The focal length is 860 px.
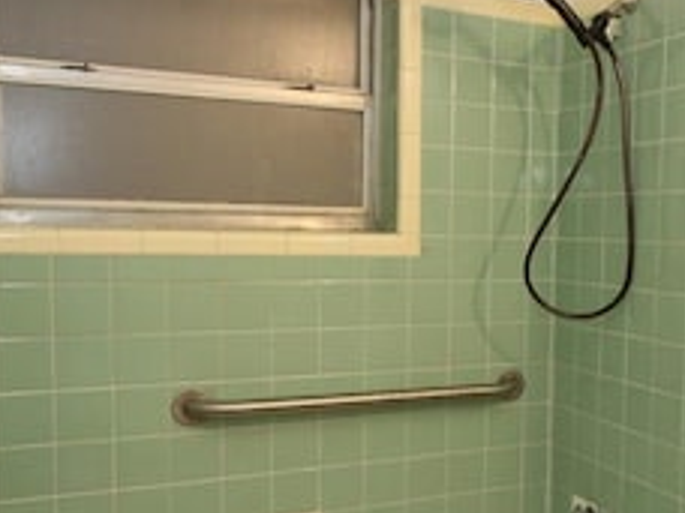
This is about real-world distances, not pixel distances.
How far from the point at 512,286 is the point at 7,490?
1.28 metres

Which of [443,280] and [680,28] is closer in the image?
[680,28]

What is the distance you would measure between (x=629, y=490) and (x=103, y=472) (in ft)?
3.99

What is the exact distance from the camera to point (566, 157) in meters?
2.28

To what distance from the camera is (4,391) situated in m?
1.99

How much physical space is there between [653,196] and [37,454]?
4.87 ft

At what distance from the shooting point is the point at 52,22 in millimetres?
2125

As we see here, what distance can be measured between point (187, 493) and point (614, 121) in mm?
1359

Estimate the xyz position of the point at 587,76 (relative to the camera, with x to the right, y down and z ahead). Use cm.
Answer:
(64, -47, 217)

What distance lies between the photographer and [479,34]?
225 cm

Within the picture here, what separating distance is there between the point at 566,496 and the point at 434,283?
0.69m

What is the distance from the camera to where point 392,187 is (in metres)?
2.26

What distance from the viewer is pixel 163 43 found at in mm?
2182

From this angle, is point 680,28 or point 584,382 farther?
point 584,382

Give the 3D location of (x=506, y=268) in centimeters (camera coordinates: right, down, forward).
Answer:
(45, 3, 230)

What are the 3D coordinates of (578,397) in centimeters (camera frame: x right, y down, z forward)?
(64, 38, 222)

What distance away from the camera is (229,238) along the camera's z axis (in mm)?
2095

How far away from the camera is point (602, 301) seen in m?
2.10

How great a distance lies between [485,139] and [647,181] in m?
0.49

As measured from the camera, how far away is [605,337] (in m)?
2.09
